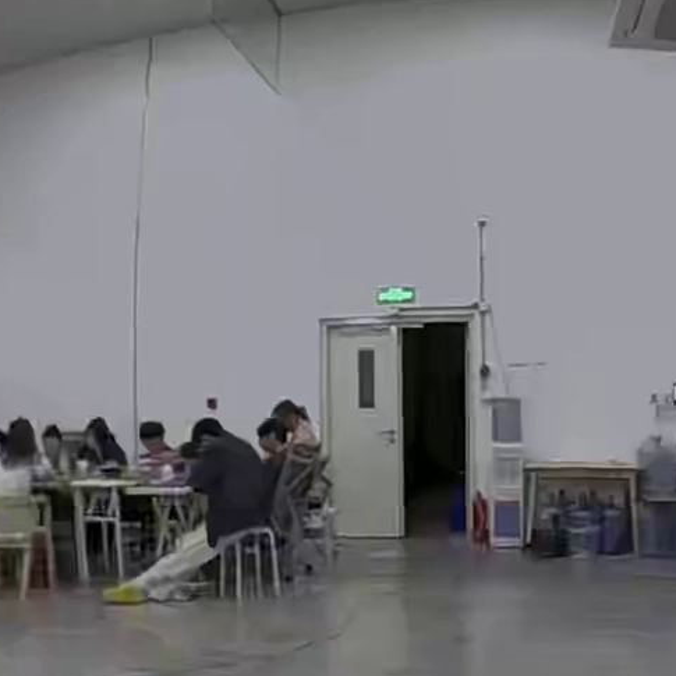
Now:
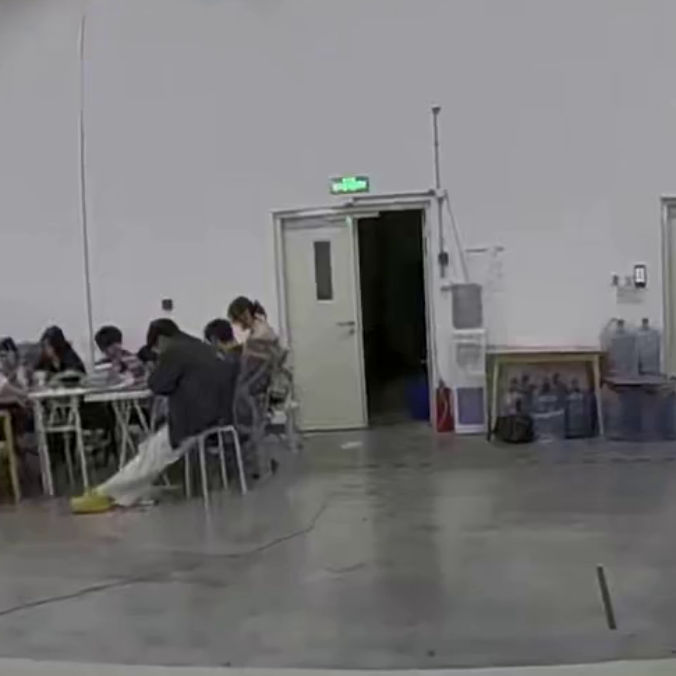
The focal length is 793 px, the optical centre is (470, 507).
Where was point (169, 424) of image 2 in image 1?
[207, 522]
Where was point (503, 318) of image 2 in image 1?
[542, 433]
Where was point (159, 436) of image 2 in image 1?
[197, 533]
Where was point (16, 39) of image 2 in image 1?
[77, 131]
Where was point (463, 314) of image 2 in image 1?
[503, 427]
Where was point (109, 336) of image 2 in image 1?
[152, 430]
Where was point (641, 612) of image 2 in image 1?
out of view
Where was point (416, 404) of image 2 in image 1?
[452, 516]
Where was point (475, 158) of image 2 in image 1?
[523, 271]
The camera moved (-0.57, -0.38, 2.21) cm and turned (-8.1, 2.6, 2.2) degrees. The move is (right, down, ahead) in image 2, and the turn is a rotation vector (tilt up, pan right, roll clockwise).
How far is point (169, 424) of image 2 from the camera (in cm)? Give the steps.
Match in image 1: (207, 522)
Lens distortion: too large to triangulate
Estimated depth ≈ 481.6 cm
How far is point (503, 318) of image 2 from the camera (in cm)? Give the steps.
Match in image 1: (542, 433)
Lens distortion: small
With the camera's turn undone = (542, 433) rotated by (8.1, -2.6, -2.2) degrees = (502, 316)
Shift in y = 316 - 318 = -2 px, too small to triangulate
Estimated depth ≈ 731.4 cm
